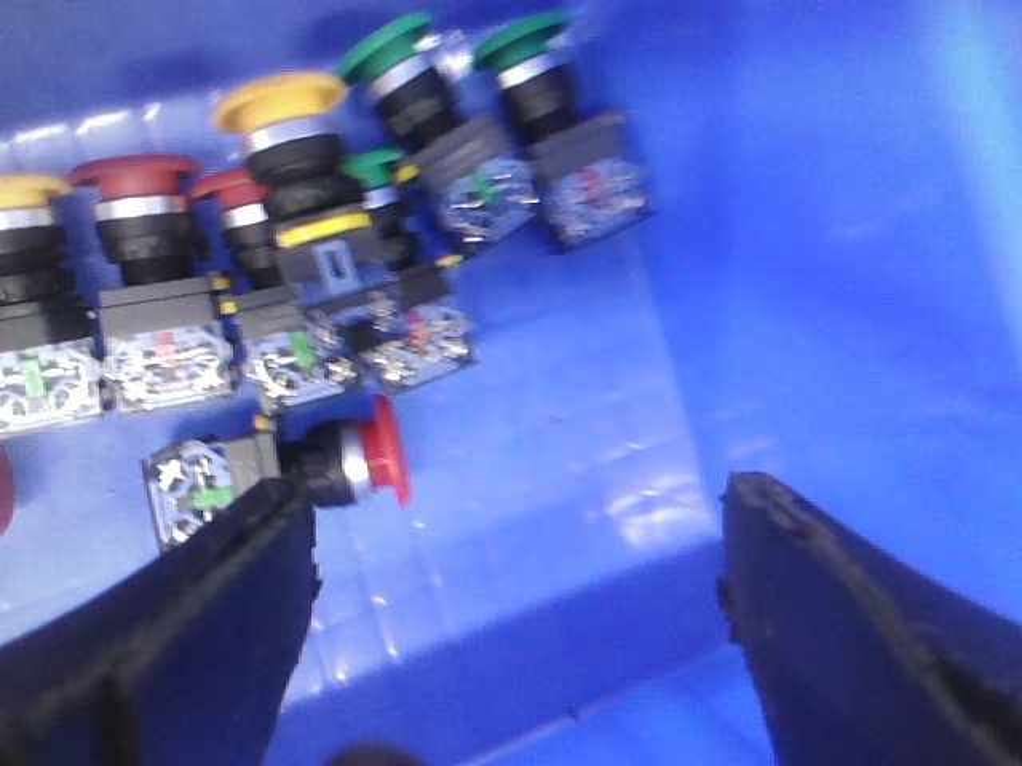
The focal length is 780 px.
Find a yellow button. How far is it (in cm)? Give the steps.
Position in the image: (264, 102)
Opposite edges: (214, 116), (342, 82)
Span in the image = sqrt((342 - 214)^2 + (116 - 82)^2) = 132 px
Physical span ≈ 3.6 cm
Distance = focal length * physical span / span in the image = 780 * 3.6 / 132 = 21.3 cm
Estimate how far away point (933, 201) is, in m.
0.186
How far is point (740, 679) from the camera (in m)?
0.307
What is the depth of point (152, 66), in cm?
24.7
